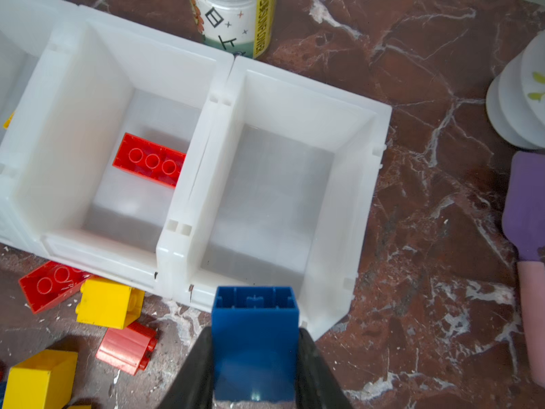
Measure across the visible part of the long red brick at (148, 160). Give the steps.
Real span ~ 3.2 cm
Edges: (143, 177), (155, 143)
Span in the image = sqrt((155 - 143)**2 + (177 - 143)**2) = 36 px
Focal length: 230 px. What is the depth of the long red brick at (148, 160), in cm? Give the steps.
Distance from the camera = focal length * real span / span in the image = 230 * 3.2 / 36 = 20.4 cm
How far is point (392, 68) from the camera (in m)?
0.261
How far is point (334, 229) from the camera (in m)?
0.186
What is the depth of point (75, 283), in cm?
19.9
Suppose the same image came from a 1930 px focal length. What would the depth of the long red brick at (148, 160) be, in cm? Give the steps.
Distance from the camera = focal length * real span / span in the image = 1930 * 3.2 / 36 = 171.6 cm
